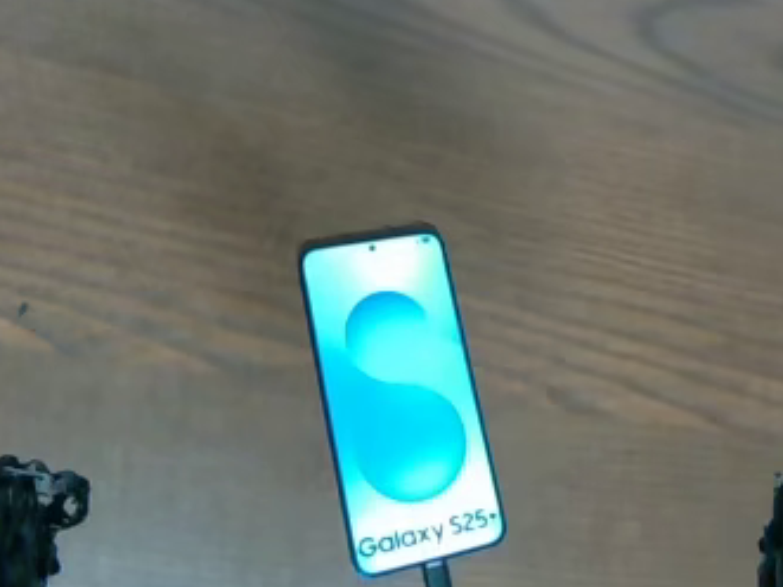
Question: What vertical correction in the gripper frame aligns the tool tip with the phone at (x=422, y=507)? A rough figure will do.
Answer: 19 centimetres down

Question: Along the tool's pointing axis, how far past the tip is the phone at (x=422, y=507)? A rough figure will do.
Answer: roughly 21 centimetres

